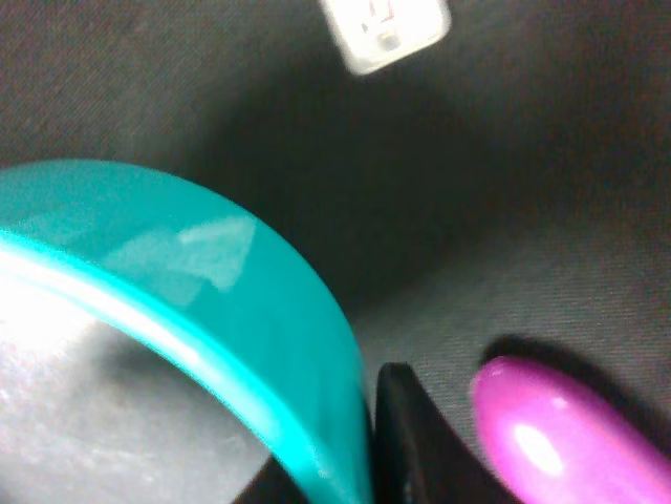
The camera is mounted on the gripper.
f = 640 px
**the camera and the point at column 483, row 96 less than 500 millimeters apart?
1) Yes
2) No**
1)

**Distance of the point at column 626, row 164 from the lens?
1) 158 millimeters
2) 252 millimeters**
2)

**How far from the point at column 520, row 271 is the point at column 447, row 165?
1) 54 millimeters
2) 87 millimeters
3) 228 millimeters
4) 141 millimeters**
1)

